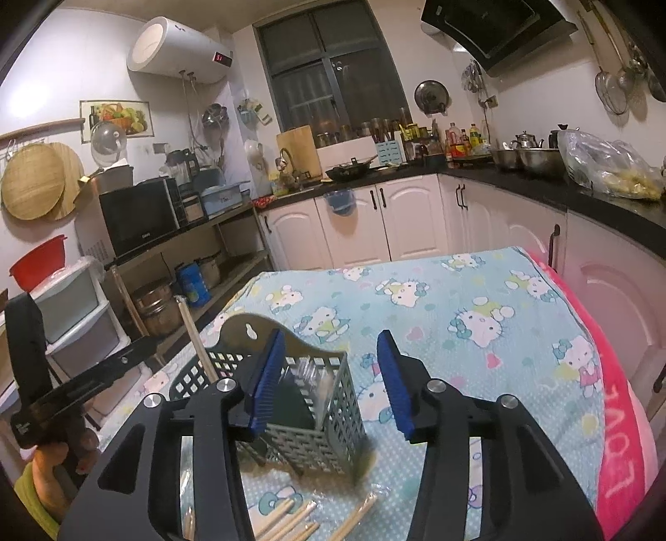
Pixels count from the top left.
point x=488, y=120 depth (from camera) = 53.1 in
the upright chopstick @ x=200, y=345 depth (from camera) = 9.9 in
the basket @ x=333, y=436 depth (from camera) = 6.1 in
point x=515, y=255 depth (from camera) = 19.4 in
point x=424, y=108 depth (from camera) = 65.6 in
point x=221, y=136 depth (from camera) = 68.2 in
